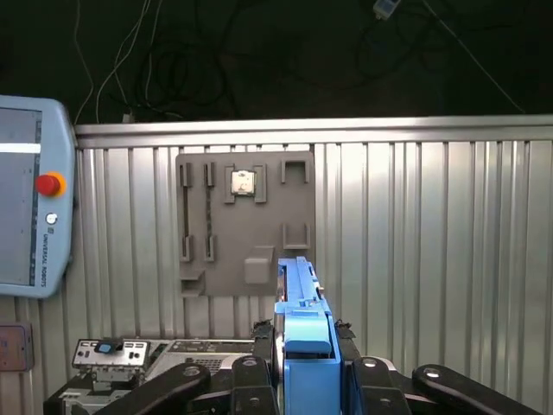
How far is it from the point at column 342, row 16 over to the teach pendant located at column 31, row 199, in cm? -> Approx. 121.9 cm
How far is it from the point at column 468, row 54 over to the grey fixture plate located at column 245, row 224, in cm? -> Approx. 123.8 cm
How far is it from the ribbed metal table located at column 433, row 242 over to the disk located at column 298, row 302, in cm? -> Approx. 42.0 cm
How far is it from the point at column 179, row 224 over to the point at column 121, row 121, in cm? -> Approx. 104.2 cm
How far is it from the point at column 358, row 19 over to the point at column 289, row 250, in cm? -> Approx. 113.6 cm
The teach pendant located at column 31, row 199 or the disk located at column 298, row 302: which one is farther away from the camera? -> The teach pendant
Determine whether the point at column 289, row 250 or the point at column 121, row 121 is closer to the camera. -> The point at column 289, row 250
